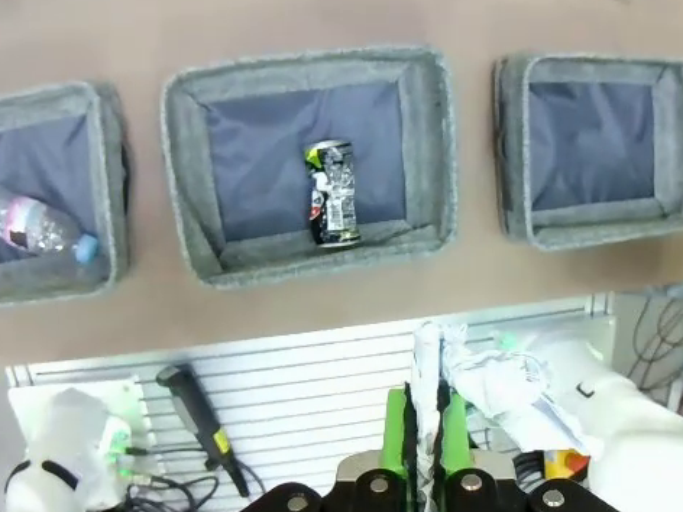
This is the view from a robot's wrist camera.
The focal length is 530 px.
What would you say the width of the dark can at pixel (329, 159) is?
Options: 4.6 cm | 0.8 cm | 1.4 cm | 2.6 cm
4.6 cm

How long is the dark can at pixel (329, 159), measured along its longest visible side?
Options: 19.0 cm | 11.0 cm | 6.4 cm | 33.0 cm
11.0 cm

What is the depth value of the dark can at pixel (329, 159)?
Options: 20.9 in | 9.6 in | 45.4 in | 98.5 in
20.9 in

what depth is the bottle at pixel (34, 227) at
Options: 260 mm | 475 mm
475 mm

